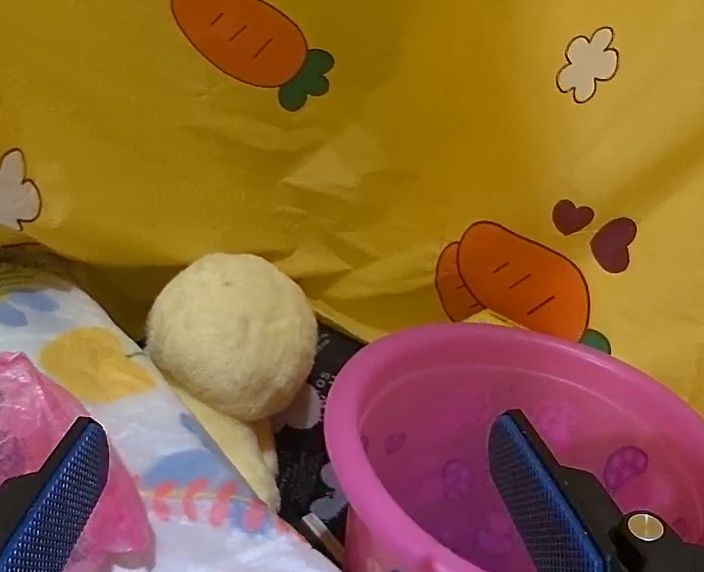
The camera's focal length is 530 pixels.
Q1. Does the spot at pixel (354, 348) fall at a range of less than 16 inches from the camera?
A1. no

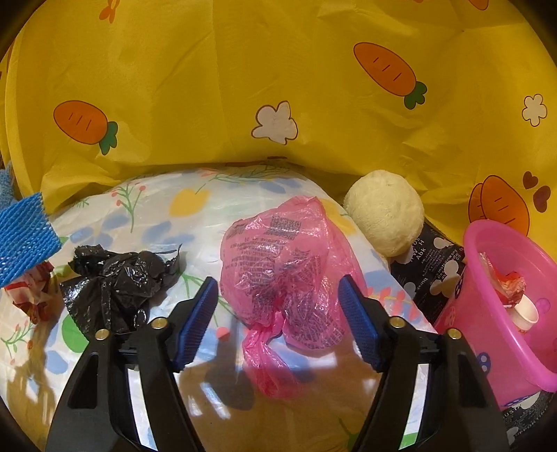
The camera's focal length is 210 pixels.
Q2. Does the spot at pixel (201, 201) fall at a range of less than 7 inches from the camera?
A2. no

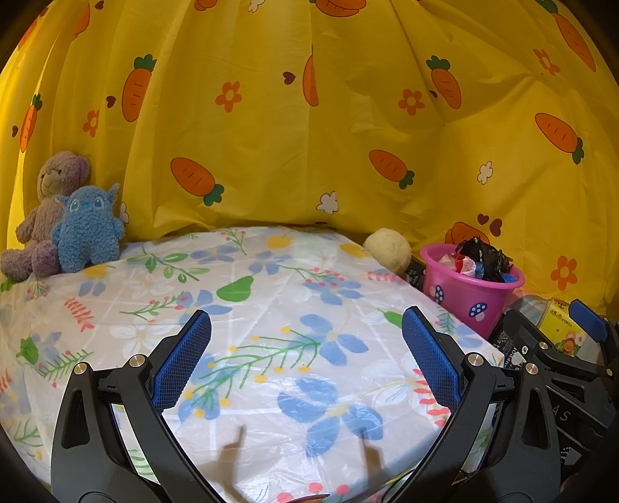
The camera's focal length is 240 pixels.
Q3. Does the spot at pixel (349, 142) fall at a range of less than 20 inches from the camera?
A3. no

